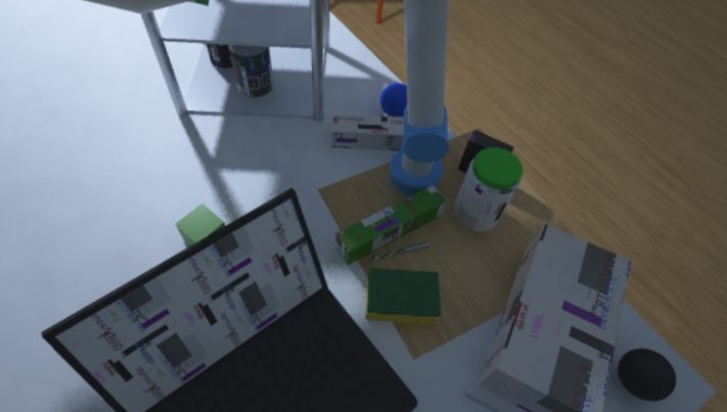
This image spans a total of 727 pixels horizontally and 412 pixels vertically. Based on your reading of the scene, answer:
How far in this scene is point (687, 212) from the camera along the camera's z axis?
1931 mm

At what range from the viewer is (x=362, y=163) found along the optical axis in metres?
0.851

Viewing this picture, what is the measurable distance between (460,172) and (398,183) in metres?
0.132

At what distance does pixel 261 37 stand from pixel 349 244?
38.0cm

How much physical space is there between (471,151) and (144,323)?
56.8cm

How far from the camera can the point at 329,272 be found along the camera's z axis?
72.5 cm

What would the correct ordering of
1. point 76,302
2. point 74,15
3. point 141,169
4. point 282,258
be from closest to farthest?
point 282,258, point 76,302, point 141,169, point 74,15

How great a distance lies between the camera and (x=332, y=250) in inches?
29.38

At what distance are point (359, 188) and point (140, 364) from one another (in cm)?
43.3

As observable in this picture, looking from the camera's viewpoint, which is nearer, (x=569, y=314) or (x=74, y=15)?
(x=569, y=314)

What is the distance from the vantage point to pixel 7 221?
0.738m

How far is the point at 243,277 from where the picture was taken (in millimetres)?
590

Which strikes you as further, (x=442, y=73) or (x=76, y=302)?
(x=76, y=302)

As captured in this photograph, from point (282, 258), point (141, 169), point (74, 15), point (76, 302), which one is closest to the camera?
point (282, 258)

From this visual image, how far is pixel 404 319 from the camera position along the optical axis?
0.675m

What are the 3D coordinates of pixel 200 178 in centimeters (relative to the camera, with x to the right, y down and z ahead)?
(-28.8, -4.9, 80.9)

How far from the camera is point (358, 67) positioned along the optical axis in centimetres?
99.8

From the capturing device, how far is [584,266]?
0.662 meters

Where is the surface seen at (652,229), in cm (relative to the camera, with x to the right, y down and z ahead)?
(115.3, 9.3, 187.1)

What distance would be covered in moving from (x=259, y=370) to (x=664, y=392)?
52.4cm

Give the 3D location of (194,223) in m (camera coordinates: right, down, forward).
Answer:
(-0.257, 0.026, 0.699)

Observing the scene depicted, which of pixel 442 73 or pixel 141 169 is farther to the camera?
pixel 141 169

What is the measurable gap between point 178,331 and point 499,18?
8.487 ft
